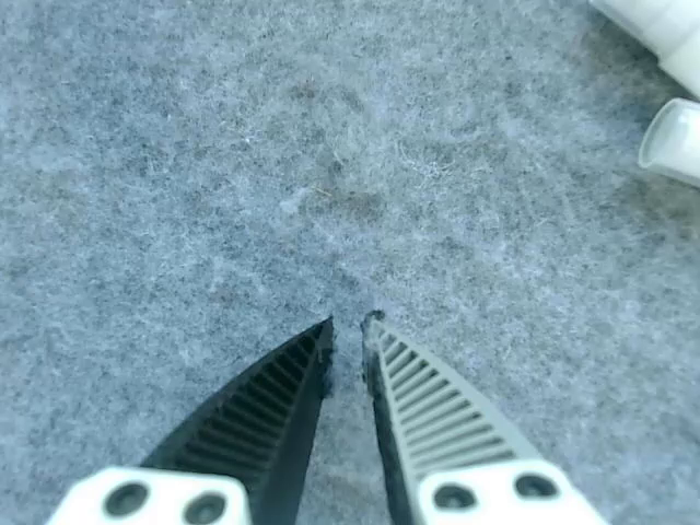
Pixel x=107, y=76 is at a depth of 6 inches.
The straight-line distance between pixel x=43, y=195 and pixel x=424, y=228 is 4 inches.
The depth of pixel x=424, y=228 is 5 inches.
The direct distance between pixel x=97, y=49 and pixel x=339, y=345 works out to 4 inches.
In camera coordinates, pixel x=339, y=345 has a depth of 5 inches.
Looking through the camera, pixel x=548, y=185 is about 5 inches away.
